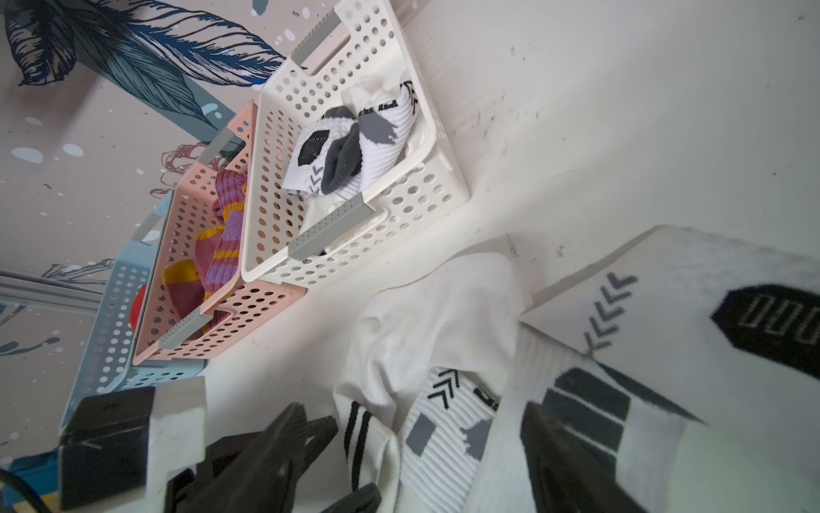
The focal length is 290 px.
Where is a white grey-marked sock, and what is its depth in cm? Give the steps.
Pixel: (385, 122)
Endpoints: (359, 127), (404, 145)
Size in pixels = √((404 - 359)² + (145 - 127)²) = 48 px
Actual size ≈ 4.3 cm
Depth = focal length · actual size / size in pixels = 290 · 4.3 / 48 = 26.0 cm
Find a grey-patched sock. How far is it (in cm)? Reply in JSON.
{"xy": [326, 161], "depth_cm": 29.4}
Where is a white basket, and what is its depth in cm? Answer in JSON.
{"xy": [420, 191], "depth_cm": 22.0}
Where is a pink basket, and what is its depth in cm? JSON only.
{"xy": [257, 300], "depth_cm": 30.9}
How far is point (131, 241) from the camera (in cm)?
52.8
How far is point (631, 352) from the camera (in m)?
0.138
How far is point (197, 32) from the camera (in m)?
0.406
